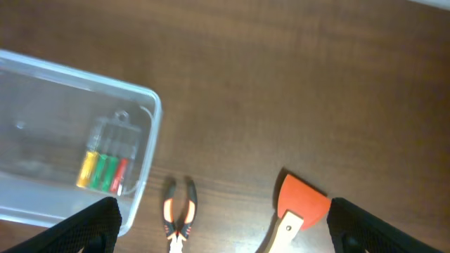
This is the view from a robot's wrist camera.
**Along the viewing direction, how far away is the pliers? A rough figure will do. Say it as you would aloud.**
Thirty-seven centimetres

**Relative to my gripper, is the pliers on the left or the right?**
Left

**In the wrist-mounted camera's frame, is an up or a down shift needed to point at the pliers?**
Down

